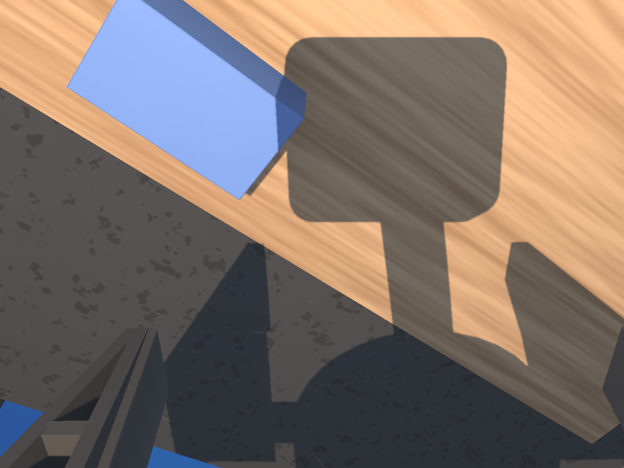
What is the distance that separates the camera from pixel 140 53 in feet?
0.697

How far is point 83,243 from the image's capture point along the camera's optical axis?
0.956 feet

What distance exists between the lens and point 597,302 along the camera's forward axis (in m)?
0.302

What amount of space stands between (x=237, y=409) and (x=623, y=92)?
0.815 feet

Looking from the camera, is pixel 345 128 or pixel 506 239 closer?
pixel 345 128

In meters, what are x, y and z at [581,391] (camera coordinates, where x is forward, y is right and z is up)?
(0.332, 0.147, -0.086)

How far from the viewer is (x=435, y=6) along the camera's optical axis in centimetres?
23.3

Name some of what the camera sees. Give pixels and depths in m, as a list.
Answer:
- block (190, 90): 0.219 m

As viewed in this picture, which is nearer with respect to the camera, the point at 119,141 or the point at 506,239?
the point at 119,141

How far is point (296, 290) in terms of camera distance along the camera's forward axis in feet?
0.994

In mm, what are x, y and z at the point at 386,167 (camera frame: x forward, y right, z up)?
(267, 32, 29)

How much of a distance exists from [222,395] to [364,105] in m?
0.180

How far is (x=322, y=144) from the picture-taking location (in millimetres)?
262

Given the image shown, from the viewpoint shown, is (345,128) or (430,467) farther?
(430,467)

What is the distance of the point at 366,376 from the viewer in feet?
1.086

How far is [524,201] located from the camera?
274 mm

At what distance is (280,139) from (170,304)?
0.122 m

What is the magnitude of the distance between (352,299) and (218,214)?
7.9cm
